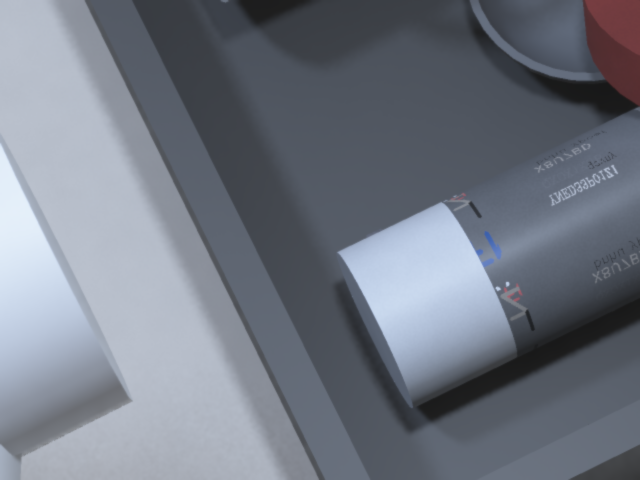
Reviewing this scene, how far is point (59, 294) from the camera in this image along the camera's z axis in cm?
48.8

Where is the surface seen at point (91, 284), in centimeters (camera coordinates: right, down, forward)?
(-8.4, 1.6, 85.5)

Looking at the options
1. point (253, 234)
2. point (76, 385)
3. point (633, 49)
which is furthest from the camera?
point (253, 234)

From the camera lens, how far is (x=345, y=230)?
851 millimetres

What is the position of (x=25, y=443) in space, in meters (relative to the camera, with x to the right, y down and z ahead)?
(-0.064, 0.044, 0.508)

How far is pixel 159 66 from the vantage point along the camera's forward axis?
31.42 inches

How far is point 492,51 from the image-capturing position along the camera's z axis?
868mm

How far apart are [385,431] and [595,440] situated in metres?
0.103

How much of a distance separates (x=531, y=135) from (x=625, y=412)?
0.473 ft

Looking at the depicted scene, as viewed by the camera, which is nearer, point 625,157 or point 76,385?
point 76,385

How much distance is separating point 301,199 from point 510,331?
0.109m

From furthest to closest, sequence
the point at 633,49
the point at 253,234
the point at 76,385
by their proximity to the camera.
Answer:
the point at 253,234 → the point at 633,49 → the point at 76,385

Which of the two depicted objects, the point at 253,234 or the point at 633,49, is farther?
the point at 253,234

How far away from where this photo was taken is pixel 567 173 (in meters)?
0.791

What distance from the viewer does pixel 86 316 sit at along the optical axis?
1.636ft

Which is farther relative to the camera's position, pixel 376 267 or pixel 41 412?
pixel 376 267

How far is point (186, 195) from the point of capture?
783 mm

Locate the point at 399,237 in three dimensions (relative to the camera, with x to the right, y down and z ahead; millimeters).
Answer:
(27, -1, 793)

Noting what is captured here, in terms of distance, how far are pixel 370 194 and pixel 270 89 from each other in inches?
2.21

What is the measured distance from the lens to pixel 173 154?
2.585 ft

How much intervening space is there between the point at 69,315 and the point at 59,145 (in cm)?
39.0

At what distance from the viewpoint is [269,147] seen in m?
0.863

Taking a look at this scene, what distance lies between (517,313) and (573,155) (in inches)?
2.30
